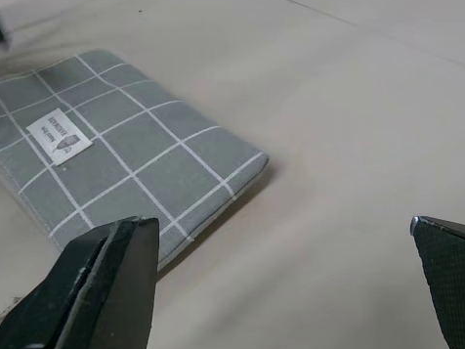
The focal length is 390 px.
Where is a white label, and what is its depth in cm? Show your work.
Position in the image: (58, 135)
Opposite edges: (43, 149), (73, 124)
Size in the image = √((73 - 43)² + (149 - 124)²) = 39 px
True size ≈ 2.4 cm
Depth = focal length × true size / size in the image = 390 × 2.4 / 39 = 24.0 cm
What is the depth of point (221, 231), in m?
0.211
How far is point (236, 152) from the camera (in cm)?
22.3
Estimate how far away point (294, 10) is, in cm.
35.7
